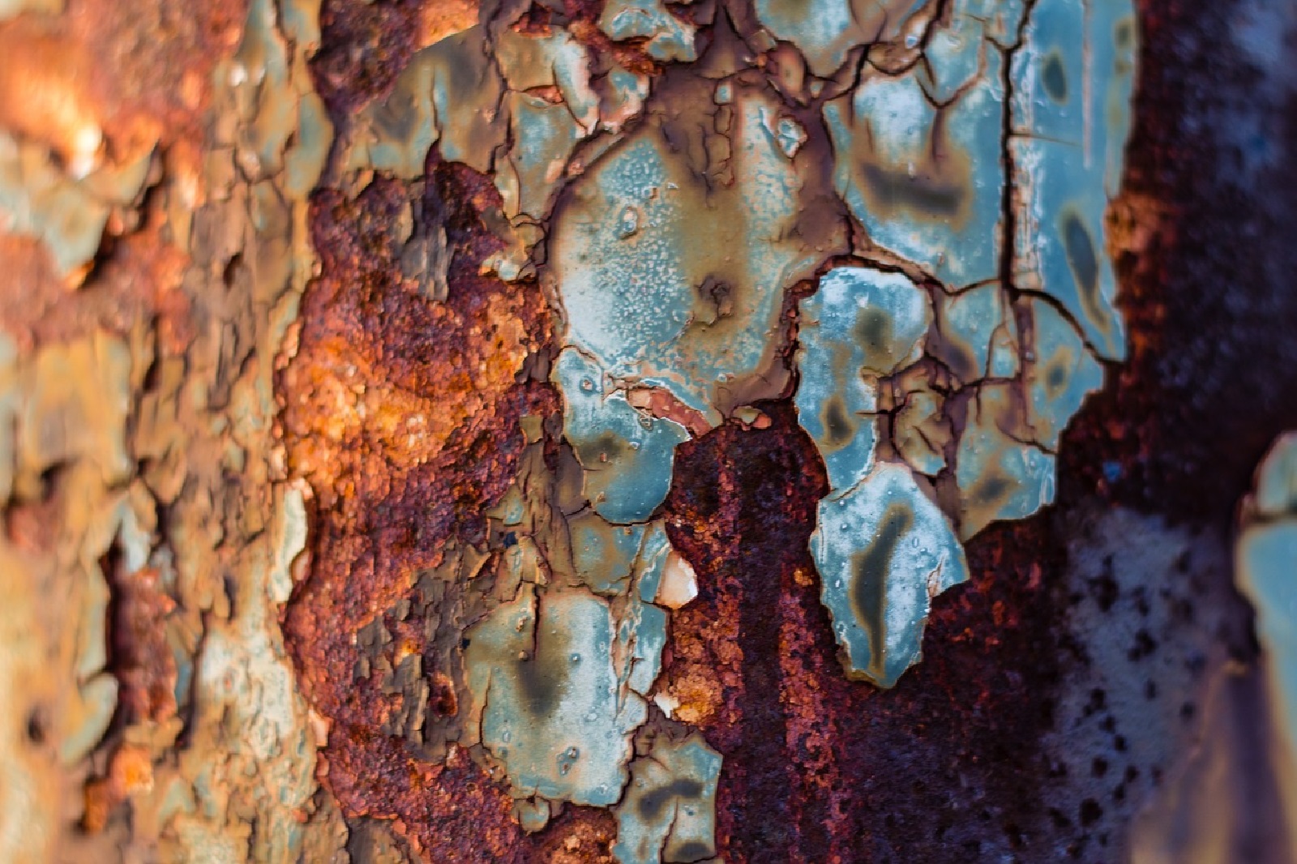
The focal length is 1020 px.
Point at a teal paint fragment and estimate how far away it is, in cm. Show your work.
Location: (684, 259)
Opposite edges: (650, 384), (738, 86)
Size in the image = sqrt((738 - 650)**2 + (384 - 86)**2) = 311 px
Real size ~ 2.3 cm
Depth = focal length * real size / size in the image = 1020 * 2.3 / 311 = 7.5 cm
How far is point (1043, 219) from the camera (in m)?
0.07
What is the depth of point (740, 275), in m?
0.08
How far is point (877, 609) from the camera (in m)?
0.08
